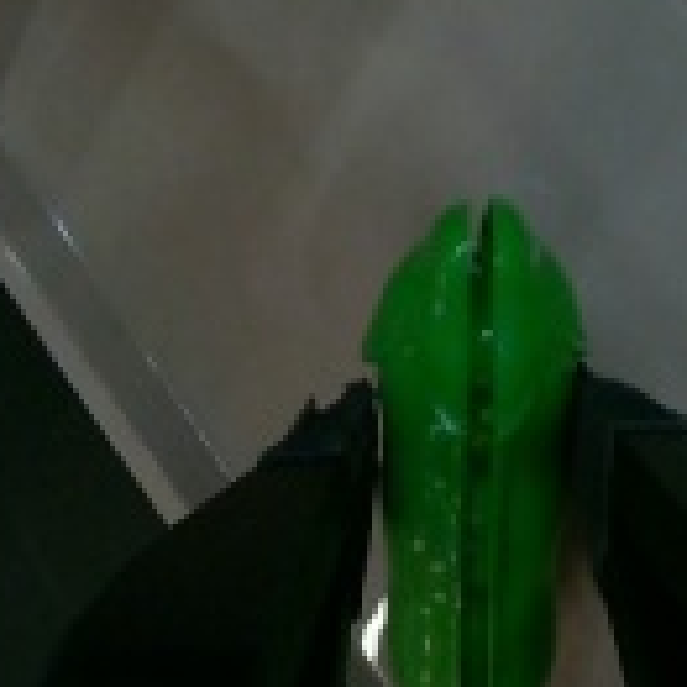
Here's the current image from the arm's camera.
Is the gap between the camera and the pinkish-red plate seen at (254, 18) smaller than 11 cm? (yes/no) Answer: no
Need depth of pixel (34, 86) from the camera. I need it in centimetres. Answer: 20.8 cm
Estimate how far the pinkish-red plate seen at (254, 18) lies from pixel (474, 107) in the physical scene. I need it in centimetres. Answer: 5.2 cm
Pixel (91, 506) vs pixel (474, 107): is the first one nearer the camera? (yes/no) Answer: no
